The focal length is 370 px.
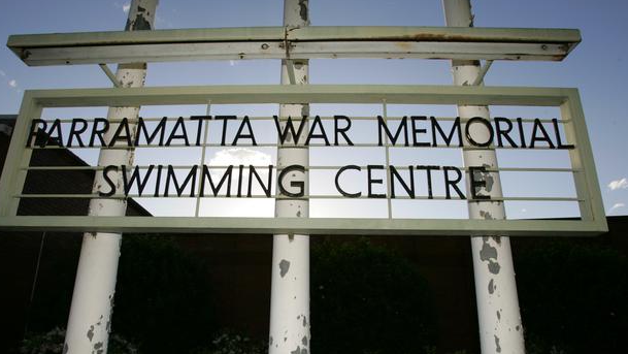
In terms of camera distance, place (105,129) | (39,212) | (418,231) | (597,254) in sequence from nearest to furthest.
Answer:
(418,231), (105,129), (597,254), (39,212)

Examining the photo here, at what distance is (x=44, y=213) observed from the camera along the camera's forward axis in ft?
32.8

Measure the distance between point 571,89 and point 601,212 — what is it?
1.23m

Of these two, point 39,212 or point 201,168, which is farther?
point 39,212

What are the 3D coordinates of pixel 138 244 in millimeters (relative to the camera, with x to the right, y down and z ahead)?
(-3929, 1503, 8173)

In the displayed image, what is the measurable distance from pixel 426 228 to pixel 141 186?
2571 mm

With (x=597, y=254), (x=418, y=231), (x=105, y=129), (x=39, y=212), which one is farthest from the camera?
(x=39, y=212)

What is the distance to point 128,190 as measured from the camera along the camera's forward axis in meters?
3.44

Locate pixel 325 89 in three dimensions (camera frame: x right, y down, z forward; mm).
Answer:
(108, -843, 3556)

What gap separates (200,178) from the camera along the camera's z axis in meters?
3.32

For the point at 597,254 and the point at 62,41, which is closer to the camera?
the point at 62,41

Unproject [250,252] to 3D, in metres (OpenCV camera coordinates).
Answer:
(-2.07, 2.44, 11.85)

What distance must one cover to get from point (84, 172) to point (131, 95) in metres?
11.2

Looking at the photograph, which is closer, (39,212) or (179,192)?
(179,192)

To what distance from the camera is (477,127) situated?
3629 mm

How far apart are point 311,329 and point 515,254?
19.6 feet

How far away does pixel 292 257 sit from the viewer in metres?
3.27

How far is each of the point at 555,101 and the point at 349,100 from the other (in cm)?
202

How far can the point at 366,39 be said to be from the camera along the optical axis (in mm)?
3337

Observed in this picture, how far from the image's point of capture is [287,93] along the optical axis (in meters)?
3.56

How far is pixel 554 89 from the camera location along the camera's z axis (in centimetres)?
361

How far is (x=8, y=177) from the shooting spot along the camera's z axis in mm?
3449

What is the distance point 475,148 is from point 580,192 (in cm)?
98
